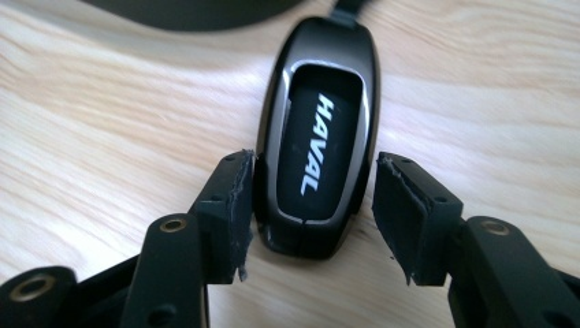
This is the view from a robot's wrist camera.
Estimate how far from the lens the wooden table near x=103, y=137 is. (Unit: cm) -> 11.7 cm
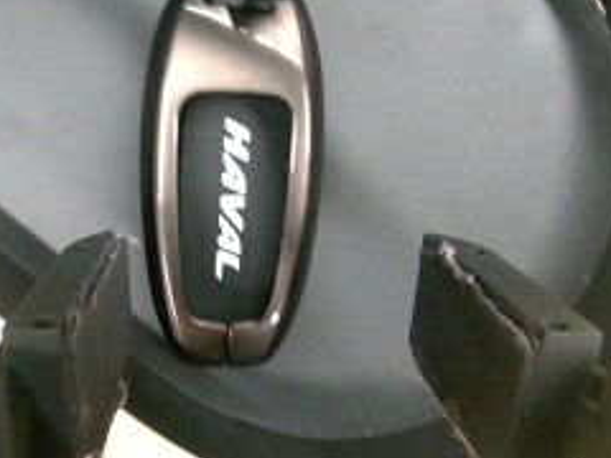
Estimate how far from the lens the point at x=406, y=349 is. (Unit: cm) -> 16.0 cm
